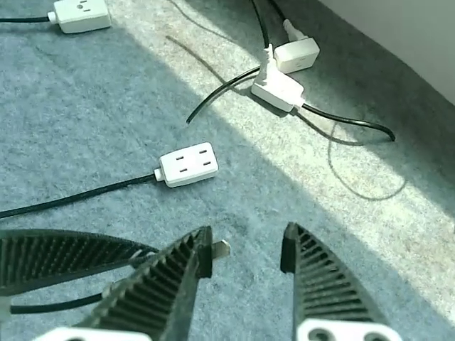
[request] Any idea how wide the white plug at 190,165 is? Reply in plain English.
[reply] From the image, the width of the white plug at 190,165 is estimated at 3.2 centimeters.
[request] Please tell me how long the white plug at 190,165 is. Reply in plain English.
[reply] The physical length of the white plug at 190,165 comes to roughly 5.6 centimeters.
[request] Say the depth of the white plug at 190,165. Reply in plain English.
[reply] The white plug at 190,165 has a depth from the camera of 28.9 centimeters.
